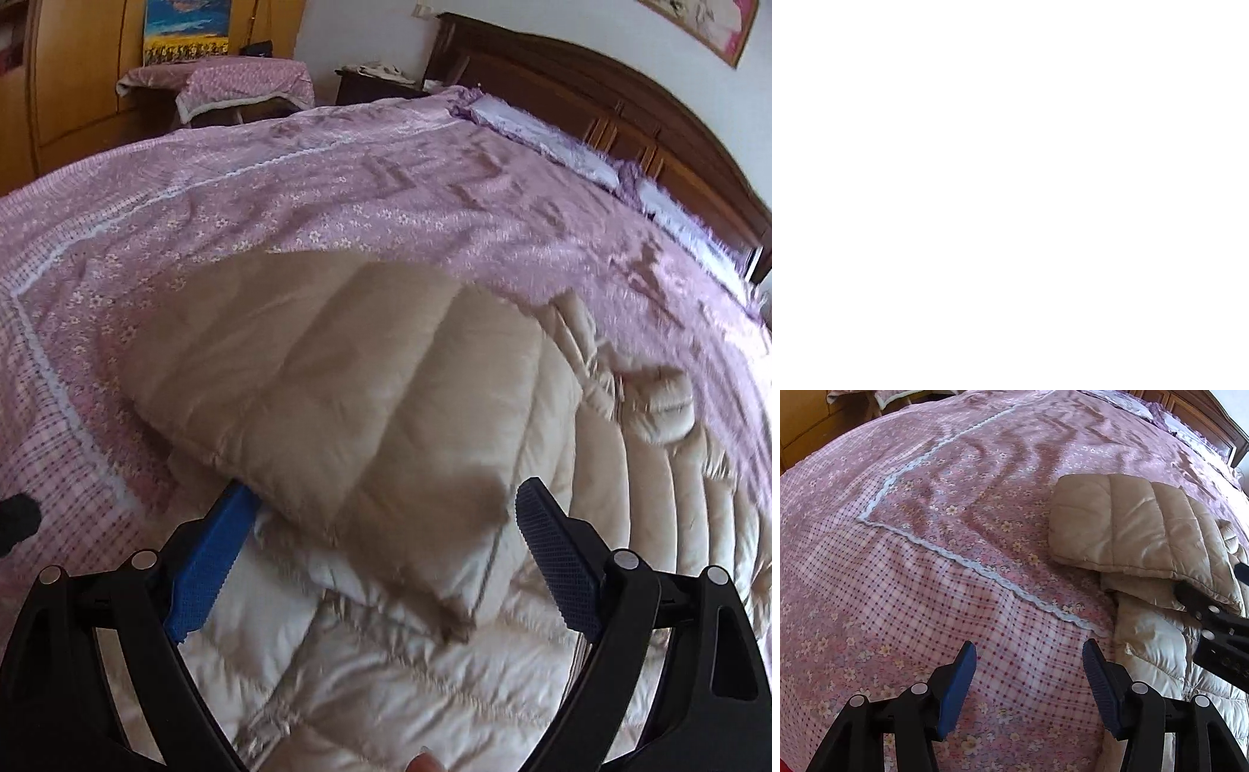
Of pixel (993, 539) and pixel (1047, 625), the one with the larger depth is pixel (993, 539).
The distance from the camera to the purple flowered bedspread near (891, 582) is 6.1in.
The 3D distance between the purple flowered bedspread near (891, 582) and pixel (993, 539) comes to 3.7in.
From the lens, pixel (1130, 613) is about 6.3in away.
